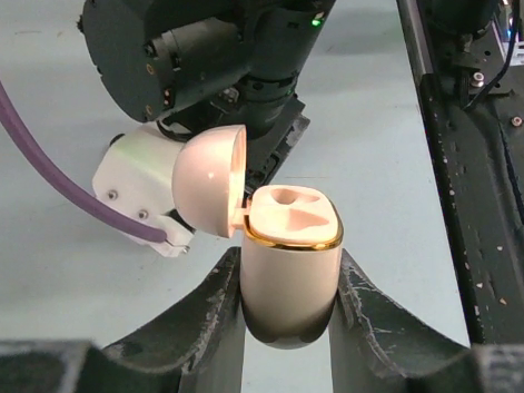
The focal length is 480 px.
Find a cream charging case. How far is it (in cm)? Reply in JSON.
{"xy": [288, 223], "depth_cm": 10.5}
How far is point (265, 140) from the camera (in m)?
0.311
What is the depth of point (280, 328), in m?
0.104
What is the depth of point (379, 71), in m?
0.477
